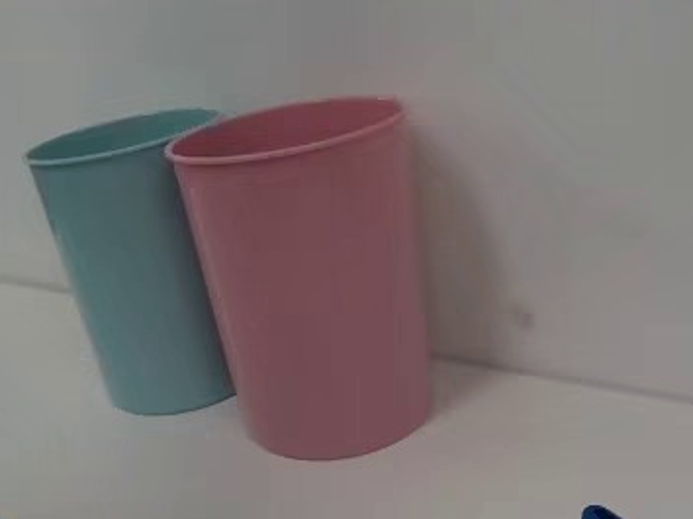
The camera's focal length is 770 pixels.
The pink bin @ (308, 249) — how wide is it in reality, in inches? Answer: 5.5
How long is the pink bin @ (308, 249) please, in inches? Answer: 10.6
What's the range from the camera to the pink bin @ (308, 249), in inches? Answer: 18.6
